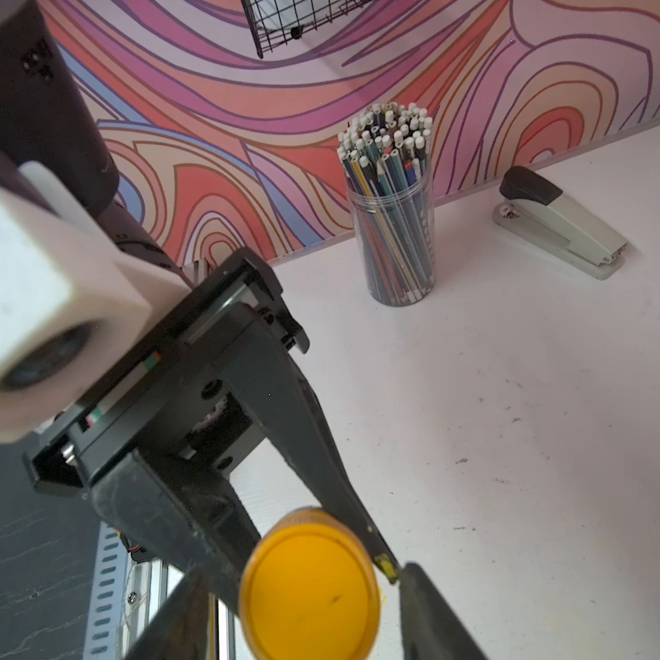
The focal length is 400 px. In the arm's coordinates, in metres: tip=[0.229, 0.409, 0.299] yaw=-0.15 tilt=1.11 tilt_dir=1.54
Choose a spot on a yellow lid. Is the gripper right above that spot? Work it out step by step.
Yellow lid: pixel (311, 606)
Spot straight below the gripper: (308, 587)
Error right in the image: about 0.001 m
Error up in the image: about -0.004 m
Image right, in the arm's axes = (cos(yaw), sin(yaw)) = (cos(-0.15), sin(-0.15)) = (0.989, -0.149)
Image up, in the arm's axes = (-sin(yaw), cos(yaw)) = (0.149, 0.989)
Move = error right * image right + error up * image up = 0.001 * (0.989, -0.149) + (-0.004) * (0.149, 0.989) = (0.000, -0.004) m
Target = tip + move = (0.229, 0.409) + (0.000, -0.004) = (0.229, 0.405) m
Distance to move = sqrt(0.000^2 + (-0.004)^2) = 0.004 m
Lined up (within 0.02 m)? 0.004 < 0.02, so yes
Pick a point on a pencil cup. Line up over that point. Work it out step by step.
Pencil cup: pixel (394, 217)
Spot straight below the gripper: (308, 587)
Error right in the image: about 0.048 m
Error up in the image: about 0.323 m
Image right, in the arm's axes = (cos(yaw), sin(yaw)) = (cos(-0.15), sin(-0.15)) = (0.989, -0.149)
Image up, in the arm's axes = (-sin(yaw), cos(yaw)) = (0.149, 0.989)
Move = error right * image right + error up * image up = 0.048 * (0.989, -0.149) + 0.323 * (0.149, 0.989) = (0.096, 0.312) m
Target = tip + move = (0.229, 0.409) + (0.096, 0.312) = (0.325, 0.721) m
Distance to move = sqrt(0.096^2 + 0.312^2) = 0.326 m
Lined up to begin with (within 0.02 m)? 0.326 >= 0.02, so no
